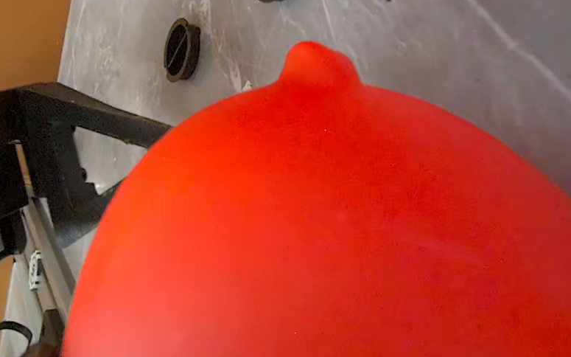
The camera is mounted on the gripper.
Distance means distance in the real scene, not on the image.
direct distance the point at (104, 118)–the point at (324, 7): 3.8 inches
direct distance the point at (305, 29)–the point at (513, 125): 3.8 inches
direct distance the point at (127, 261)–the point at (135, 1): 12.9 inches
